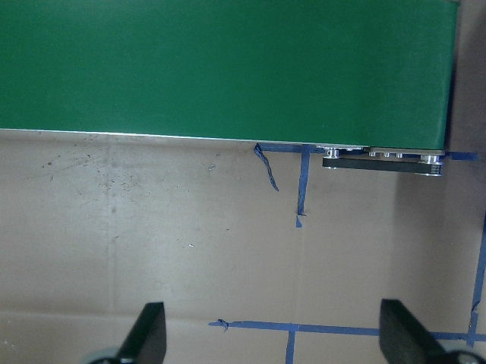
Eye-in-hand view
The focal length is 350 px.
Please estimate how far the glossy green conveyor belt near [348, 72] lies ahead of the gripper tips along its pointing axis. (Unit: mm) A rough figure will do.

224 mm

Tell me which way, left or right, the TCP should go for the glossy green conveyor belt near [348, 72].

Right

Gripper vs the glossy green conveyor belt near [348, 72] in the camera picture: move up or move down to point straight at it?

Up

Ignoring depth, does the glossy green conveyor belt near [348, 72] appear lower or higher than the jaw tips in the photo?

Higher

